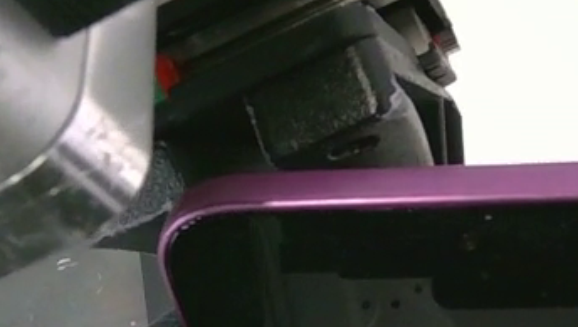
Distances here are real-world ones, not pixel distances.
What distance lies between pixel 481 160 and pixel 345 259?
29.8 centimetres

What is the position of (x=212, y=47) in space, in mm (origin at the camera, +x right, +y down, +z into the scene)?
(-11, -18, 116)

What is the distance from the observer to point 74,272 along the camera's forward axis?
1.532 feet

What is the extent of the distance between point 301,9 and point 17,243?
0.062m

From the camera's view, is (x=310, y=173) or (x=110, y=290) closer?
(x=310, y=173)

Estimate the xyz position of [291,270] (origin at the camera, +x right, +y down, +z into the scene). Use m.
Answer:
(0.001, 0.016, 0.108)

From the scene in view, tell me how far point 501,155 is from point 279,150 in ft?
0.971

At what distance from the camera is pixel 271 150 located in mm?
112

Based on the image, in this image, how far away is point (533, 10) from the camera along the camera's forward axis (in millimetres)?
405

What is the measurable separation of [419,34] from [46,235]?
9.1 cm

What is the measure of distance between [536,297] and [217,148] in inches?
2.23

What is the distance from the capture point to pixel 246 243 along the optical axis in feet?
0.350

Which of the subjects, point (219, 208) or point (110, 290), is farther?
point (110, 290)

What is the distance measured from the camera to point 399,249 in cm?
10.3

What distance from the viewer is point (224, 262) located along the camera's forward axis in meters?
0.109

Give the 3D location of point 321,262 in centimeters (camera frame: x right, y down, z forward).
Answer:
(0.5, 1.4, 10.6)

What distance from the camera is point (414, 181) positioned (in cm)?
10.1

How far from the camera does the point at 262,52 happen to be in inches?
4.43

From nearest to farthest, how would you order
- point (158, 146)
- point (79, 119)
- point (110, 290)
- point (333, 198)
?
point (79, 119)
point (333, 198)
point (158, 146)
point (110, 290)

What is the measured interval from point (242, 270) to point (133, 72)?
4.6 cm

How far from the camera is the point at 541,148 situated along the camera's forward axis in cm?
37.5

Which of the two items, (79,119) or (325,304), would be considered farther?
(325,304)

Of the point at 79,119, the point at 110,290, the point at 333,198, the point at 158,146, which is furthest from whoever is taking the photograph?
the point at 110,290
